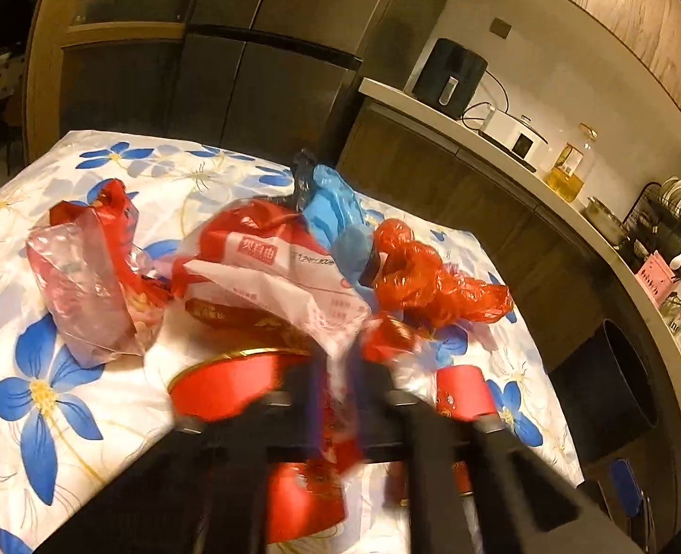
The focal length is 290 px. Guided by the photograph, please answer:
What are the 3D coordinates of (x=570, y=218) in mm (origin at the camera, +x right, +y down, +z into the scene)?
(684, -169, 648)

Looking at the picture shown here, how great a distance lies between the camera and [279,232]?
134 millimetres

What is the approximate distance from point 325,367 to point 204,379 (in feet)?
0.176

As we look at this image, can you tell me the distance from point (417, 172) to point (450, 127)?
0.568ft

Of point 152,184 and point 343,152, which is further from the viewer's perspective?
point 343,152

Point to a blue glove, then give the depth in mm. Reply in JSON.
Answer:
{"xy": [334, 213], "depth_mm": 191}

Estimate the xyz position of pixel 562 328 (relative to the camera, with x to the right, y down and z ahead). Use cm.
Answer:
(77.8, 18.6, 78.6)

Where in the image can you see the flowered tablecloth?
(43, 396)

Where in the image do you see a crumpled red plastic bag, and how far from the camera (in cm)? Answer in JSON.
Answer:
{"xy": [428, 280], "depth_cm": 19.3}

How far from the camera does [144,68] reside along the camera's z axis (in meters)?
0.689

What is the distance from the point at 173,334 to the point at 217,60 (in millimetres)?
956

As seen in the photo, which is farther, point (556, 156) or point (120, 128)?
point (556, 156)

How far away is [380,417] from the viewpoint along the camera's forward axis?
0.076m

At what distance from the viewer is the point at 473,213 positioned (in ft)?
2.611

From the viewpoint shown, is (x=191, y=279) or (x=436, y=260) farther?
(x=436, y=260)

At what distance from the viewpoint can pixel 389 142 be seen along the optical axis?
0.788m

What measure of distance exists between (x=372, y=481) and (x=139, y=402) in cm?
14.0

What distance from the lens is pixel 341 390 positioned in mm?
102

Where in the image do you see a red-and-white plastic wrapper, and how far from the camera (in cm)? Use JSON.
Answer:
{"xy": [272, 270], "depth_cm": 12.6}

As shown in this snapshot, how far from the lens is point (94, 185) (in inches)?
8.15

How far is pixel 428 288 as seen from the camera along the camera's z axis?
7.50 inches
